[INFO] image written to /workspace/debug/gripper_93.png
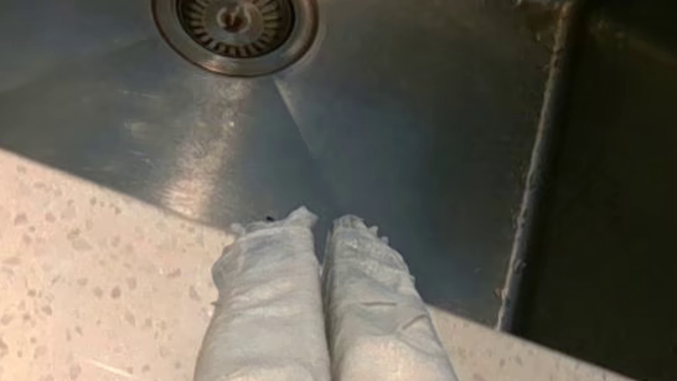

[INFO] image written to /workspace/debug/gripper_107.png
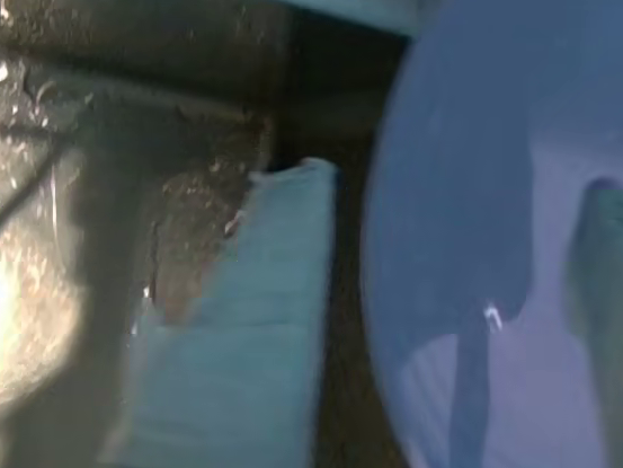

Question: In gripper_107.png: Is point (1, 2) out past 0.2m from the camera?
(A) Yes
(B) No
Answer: (A) Yes

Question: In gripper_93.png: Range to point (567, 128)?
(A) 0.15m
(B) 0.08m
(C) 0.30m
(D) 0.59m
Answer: (D) 0.59m

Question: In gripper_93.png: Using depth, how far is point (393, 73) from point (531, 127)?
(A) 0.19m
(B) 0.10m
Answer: (B) 0.10m

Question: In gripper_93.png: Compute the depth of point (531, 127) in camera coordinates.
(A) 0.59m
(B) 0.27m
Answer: (A) 0.59m

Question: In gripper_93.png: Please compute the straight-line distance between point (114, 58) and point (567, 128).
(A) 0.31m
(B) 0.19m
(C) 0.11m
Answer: (A) 0.31m

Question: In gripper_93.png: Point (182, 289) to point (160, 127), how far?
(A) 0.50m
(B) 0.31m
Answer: (B) 0.31m

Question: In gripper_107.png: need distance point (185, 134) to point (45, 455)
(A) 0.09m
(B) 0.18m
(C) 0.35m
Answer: (B) 0.18m

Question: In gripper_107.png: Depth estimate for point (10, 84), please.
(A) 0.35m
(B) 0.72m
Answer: (A) 0.35m

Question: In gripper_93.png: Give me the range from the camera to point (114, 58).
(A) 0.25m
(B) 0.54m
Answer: (B) 0.54m

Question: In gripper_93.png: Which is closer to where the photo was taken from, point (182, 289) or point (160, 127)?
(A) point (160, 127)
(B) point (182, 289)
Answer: (B) point (182, 289)

